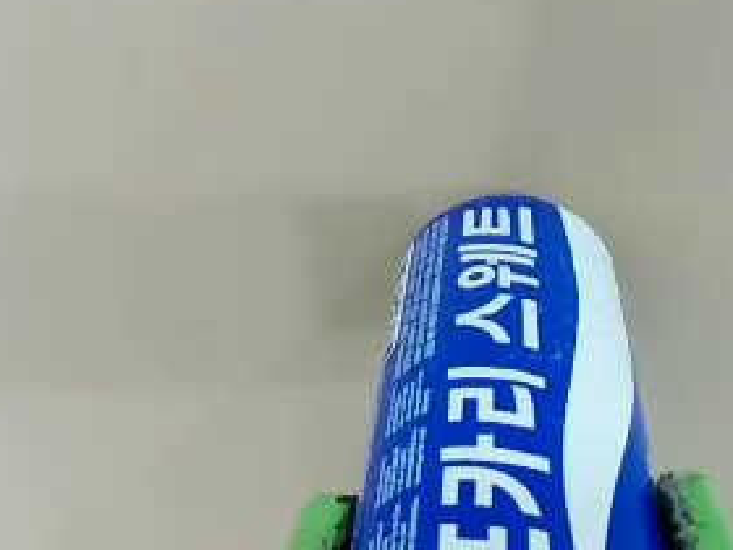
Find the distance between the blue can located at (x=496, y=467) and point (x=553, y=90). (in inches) 4.1 inches
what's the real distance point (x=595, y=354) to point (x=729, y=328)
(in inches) 3.8 inches
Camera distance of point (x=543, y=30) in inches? 7.5 inches
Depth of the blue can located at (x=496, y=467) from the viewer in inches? 4.7 inches
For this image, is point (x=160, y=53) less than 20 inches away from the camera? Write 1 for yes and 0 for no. 1
